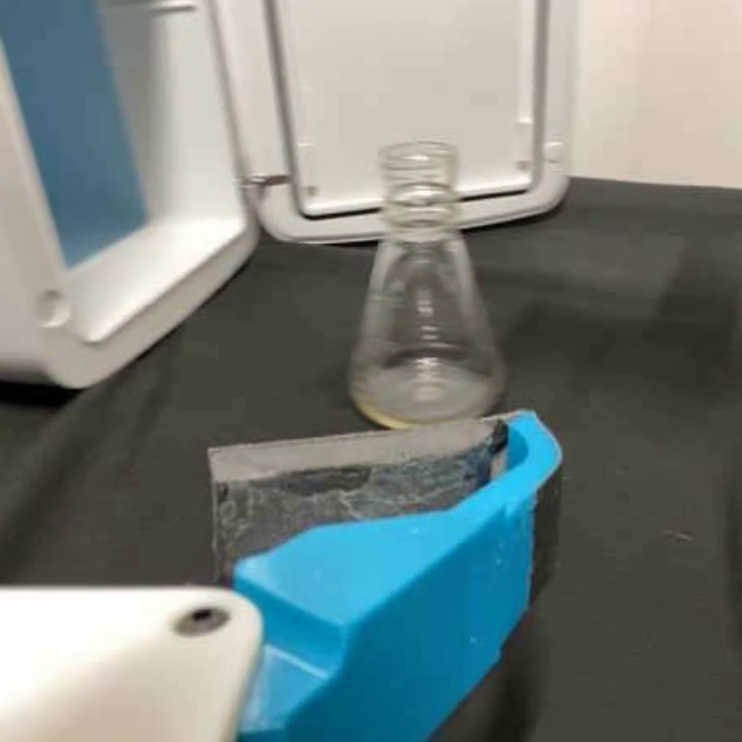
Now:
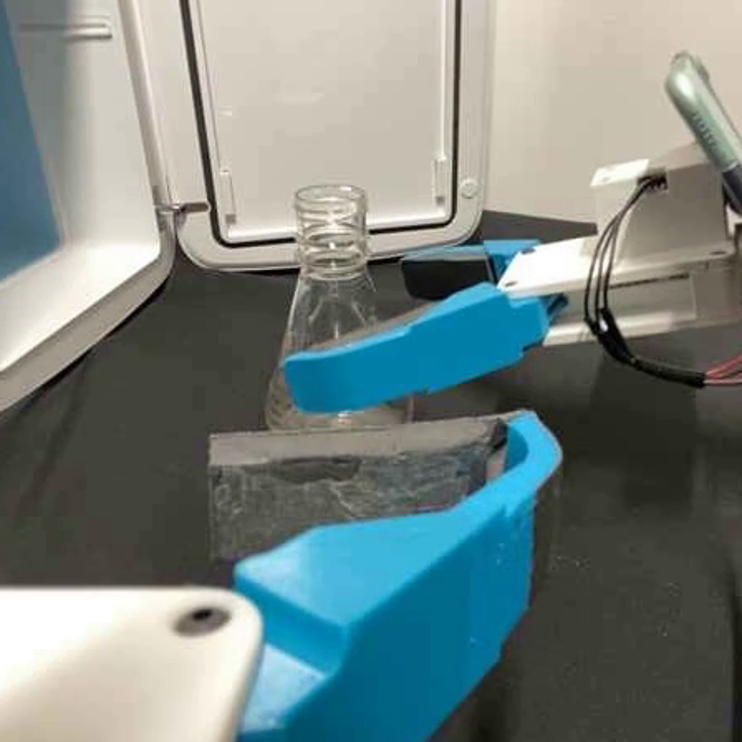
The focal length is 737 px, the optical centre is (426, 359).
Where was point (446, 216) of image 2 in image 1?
[529, 182]
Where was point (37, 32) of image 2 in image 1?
[123, 6]
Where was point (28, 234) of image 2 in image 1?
[118, 210]
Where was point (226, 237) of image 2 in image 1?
[307, 210]
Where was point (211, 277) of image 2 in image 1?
[293, 251]
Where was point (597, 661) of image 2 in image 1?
[714, 645]
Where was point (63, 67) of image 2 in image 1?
[149, 40]
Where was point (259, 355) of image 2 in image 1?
[342, 326]
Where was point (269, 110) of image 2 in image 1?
[349, 78]
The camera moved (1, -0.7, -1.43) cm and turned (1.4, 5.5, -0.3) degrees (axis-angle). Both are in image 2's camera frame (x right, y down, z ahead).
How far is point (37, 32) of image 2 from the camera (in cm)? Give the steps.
In image 1: (123, 6)
Lens distortion: too large to triangulate
Depth by eye ≈ 52.3 cm
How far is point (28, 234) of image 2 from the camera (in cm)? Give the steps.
In image 1: (118, 210)
Lens distortion: too large to triangulate
Depth by eye ≈ 55.5 cm
